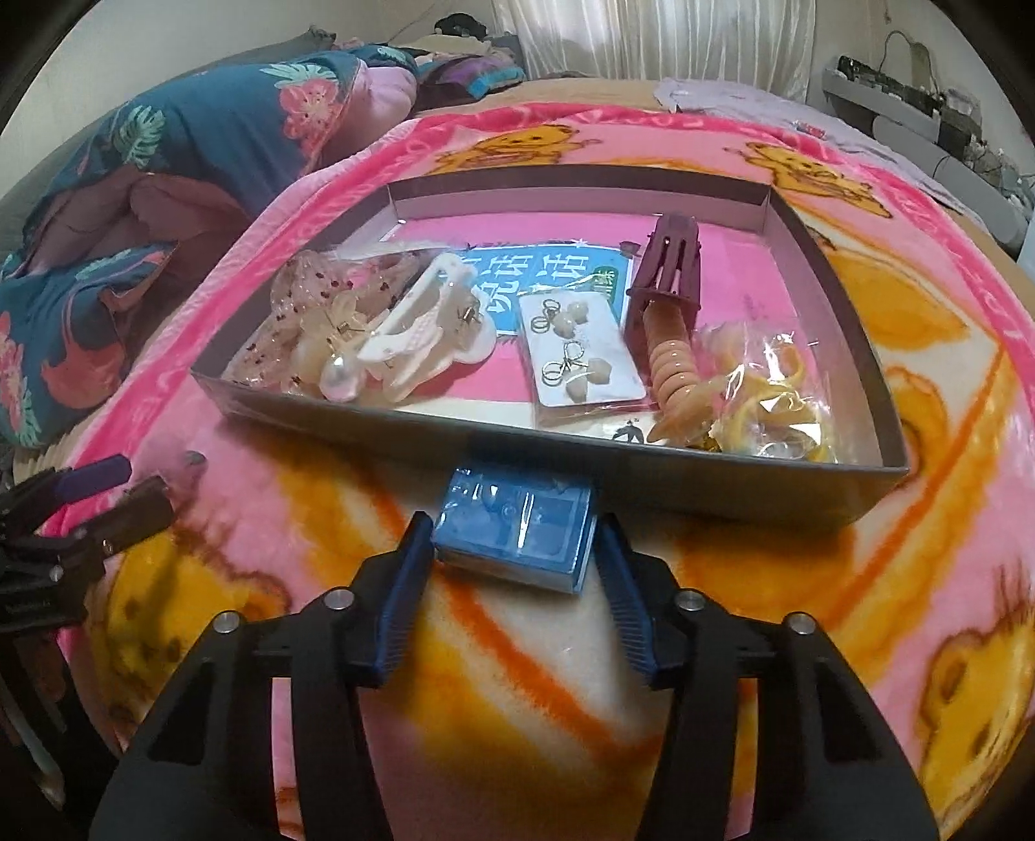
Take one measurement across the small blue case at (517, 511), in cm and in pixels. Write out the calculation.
Actual size ≈ 3.0 cm
Opposite edges: (503, 577), (527, 472)
Size in pixels = √((527 - 503)² + (577 - 472)²) = 108 px
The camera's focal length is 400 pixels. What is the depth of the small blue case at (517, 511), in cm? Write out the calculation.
Distance = focal length · actual size / size in pixels = 400 · 3.0 / 108 = 11.1 cm
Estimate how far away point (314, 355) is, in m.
0.153
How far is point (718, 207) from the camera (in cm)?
21.8
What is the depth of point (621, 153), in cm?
34.2
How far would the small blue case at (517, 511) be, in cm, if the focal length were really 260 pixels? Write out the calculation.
Distance = focal length · actual size / size in pixels = 260 · 3.0 / 108 = 7.2 cm
